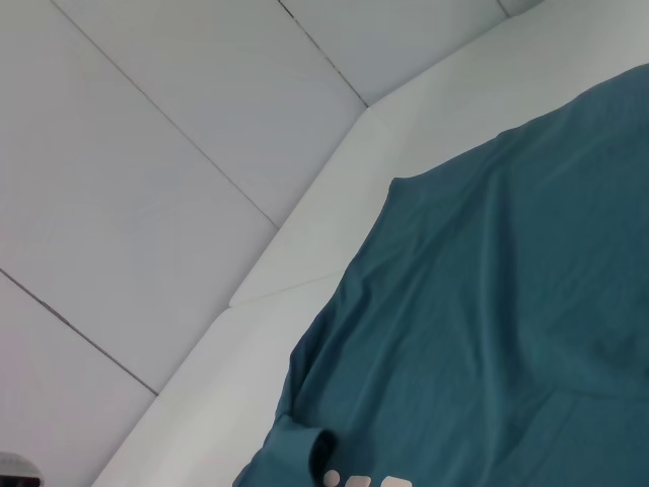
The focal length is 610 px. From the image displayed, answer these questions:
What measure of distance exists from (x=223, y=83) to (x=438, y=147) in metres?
0.491

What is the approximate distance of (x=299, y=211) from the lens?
1171 mm

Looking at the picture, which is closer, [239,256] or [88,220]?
[88,220]

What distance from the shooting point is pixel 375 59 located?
4.154 ft

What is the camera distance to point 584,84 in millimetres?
686

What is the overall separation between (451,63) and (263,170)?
0.406 meters

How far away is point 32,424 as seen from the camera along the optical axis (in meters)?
0.885

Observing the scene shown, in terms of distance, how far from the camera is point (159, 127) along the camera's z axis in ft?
3.539

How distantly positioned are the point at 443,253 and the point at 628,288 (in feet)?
0.766

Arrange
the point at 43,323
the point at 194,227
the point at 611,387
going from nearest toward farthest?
the point at 611,387
the point at 43,323
the point at 194,227

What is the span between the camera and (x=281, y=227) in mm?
1188

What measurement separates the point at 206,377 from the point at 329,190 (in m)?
0.417

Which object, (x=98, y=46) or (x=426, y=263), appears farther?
(x=98, y=46)

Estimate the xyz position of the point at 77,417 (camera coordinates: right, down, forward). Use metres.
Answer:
(-0.376, 0.255, 0.923)

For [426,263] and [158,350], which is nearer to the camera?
[426,263]

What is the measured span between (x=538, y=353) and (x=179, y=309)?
740 millimetres

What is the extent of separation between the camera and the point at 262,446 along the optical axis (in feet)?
2.039

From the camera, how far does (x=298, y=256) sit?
98.4 centimetres

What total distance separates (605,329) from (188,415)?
597 millimetres

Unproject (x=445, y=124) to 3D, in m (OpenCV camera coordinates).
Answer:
(0.174, -0.183, 0.927)

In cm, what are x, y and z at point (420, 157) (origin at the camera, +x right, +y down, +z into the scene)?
(13.2, -12.9, 90.1)

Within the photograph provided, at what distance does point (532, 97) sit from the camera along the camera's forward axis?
76.2cm

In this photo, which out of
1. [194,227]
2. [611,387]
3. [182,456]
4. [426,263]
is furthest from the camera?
[194,227]
